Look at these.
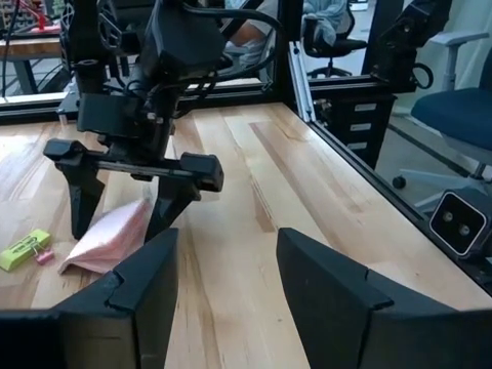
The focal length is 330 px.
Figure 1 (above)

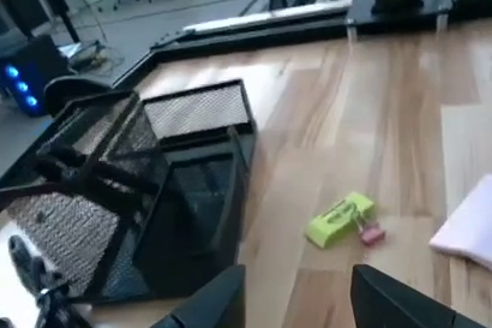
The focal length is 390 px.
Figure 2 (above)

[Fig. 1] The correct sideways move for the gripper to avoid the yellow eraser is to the right.
